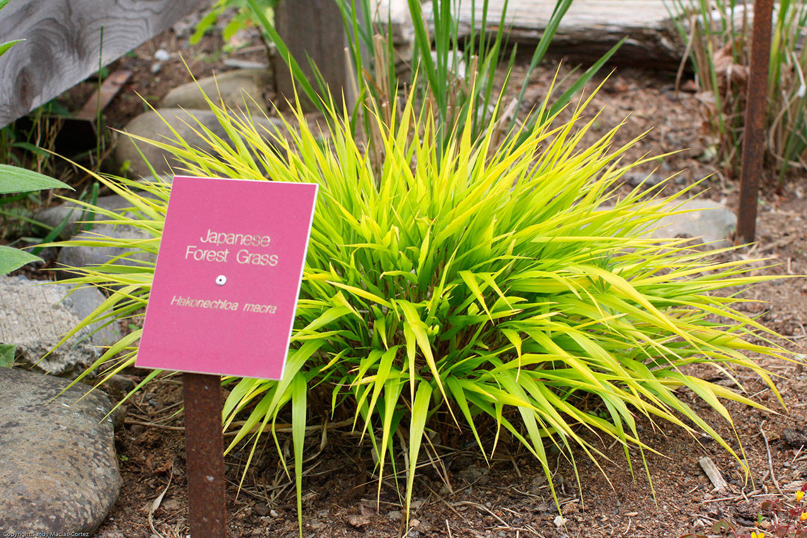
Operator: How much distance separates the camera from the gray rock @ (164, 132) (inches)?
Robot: Looks like 55.4 inches.
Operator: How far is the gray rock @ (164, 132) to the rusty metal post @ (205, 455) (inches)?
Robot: Around 34.1 inches.
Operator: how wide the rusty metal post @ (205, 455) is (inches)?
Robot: That'd be about 1.0 inches.
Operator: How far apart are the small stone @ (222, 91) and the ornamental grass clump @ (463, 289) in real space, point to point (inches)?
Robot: Approximately 37.5 inches.
